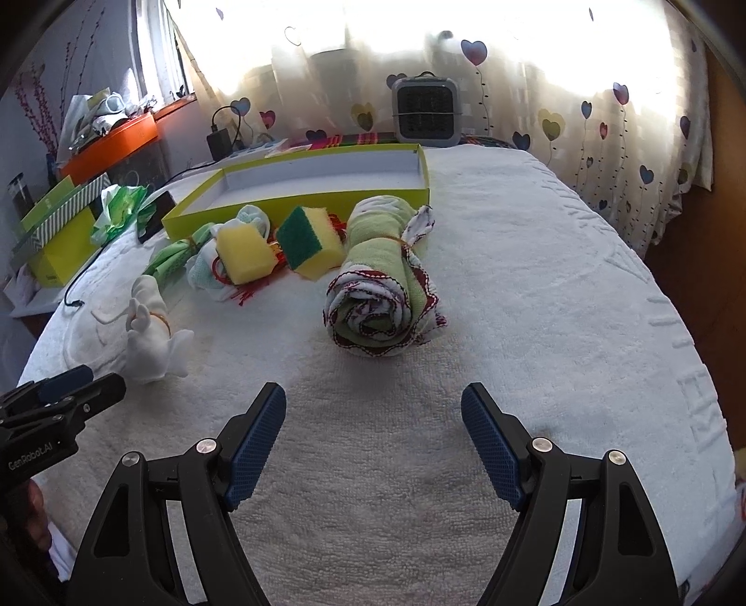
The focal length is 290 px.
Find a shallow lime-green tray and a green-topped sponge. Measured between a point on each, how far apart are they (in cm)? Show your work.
Shallow lime-green tray: at (299, 198), depth ≈ 21.8 cm
Green-topped sponge: at (310, 240), depth ≈ 16.8 cm
Difference in the image plane ≈ 5.5 cm
Depth difference = 21.8 − 16.8 = 5.0 cm
Straight-line distance = √(difference in the image plane² + depth difference²) = √(5.5² + 5.0²) = 7.4 cm
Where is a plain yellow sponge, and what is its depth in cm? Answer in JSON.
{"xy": [245, 254], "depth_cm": 17.1}
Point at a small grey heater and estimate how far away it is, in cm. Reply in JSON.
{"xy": [424, 112], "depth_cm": 39.0}
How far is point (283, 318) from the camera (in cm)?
17.4
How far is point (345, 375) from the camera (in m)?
0.142
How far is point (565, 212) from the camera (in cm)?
24.4
